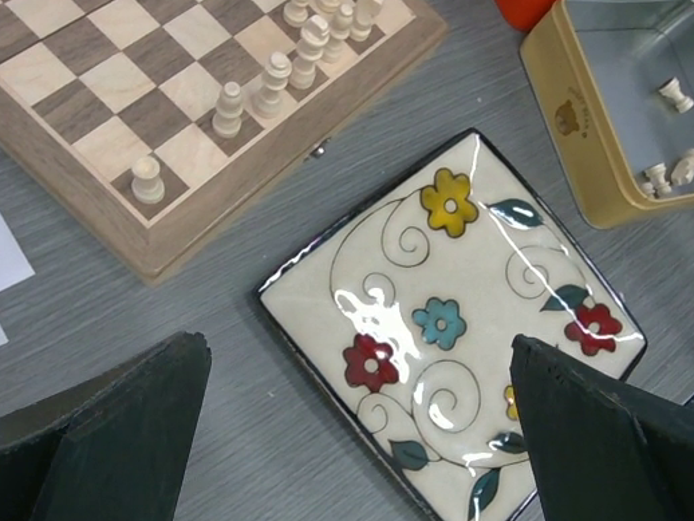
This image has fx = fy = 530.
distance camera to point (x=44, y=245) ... 0.30m.
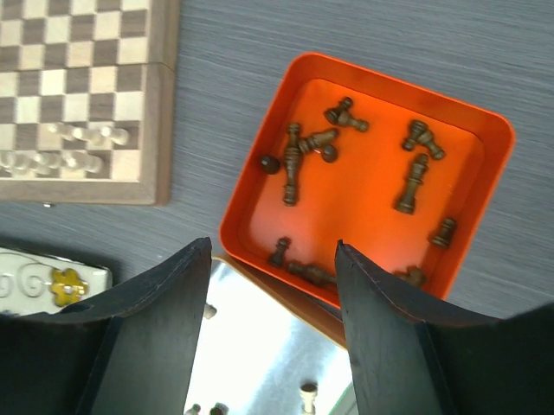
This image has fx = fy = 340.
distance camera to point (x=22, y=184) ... 0.36m.
